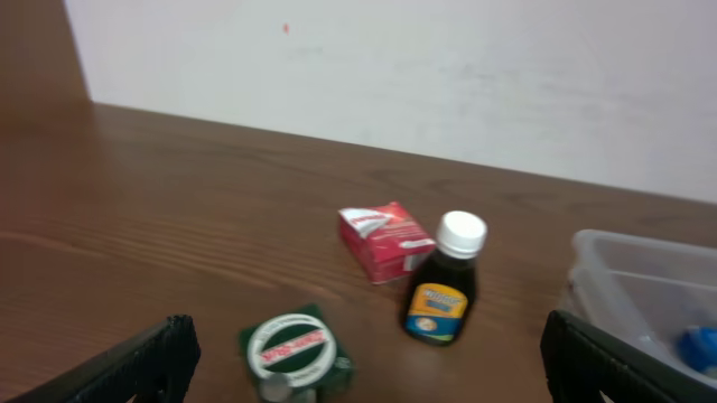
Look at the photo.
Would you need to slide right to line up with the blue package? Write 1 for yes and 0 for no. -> 1
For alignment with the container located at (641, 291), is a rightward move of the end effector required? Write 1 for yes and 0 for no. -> 1
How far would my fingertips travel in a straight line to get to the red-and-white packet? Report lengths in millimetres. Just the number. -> 250
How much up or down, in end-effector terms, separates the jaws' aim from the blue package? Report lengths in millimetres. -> 162 down
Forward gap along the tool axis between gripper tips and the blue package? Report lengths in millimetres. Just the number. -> 143
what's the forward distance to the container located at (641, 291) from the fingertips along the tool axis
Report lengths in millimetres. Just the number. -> 166
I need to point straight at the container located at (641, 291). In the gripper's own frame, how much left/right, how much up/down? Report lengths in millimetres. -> 233 right, then 126 down
